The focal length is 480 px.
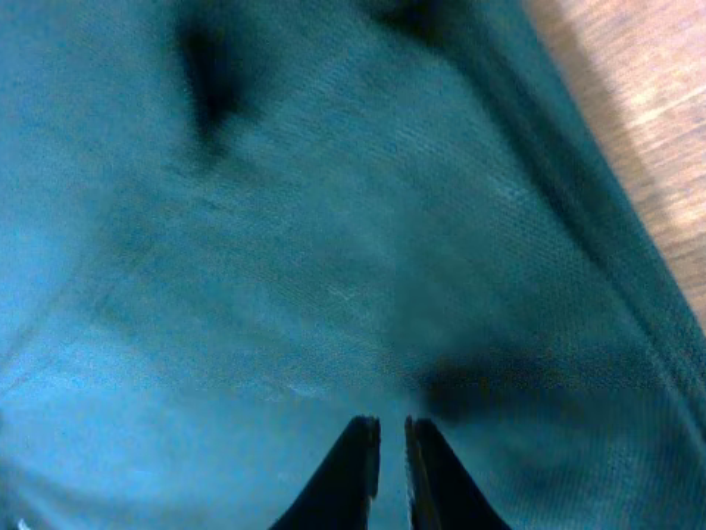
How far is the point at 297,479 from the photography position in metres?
0.126

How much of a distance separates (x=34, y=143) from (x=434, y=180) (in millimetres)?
104

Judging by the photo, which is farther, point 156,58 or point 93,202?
point 93,202

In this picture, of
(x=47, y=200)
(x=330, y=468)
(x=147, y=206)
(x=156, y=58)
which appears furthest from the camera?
(x=47, y=200)

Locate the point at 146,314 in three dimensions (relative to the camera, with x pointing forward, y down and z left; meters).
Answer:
(0.127, 0.013, 0.053)

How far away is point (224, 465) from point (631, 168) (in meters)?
0.128

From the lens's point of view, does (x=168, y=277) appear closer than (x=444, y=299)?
No

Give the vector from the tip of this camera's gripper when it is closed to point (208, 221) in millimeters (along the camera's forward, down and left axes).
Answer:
(8, -44, 38)

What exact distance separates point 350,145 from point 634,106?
42 mm

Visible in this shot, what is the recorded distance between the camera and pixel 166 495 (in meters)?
0.158

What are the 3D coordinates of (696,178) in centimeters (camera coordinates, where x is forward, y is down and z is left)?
(5.8, -1.1, -4.4)

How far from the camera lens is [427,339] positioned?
0.293ft

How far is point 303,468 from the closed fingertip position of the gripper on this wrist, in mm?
39

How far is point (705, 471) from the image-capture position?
2.90 inches

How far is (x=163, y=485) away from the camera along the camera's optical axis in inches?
6.16

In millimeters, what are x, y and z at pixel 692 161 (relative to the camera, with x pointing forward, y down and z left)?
(57, -13, -43)

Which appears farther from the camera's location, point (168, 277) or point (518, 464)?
point (168, 277)

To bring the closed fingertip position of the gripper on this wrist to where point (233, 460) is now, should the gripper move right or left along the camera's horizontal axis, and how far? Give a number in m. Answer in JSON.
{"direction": "left", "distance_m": 0.041}

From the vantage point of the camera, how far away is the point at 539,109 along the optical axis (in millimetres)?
63

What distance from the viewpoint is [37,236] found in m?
0.140

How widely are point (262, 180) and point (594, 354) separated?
0.066m

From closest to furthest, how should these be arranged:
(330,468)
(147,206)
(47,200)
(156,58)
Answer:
1. (330,468)
2. (156,58)
3. (147,206)
4. (47,200)

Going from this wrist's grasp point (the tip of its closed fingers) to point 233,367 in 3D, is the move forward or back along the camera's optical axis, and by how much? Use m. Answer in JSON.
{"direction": "forward", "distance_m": 0.024}

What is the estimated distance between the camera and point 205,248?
106mm

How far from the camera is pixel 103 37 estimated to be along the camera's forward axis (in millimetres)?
94

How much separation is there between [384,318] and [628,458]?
0.050m

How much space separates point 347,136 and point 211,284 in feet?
0.166
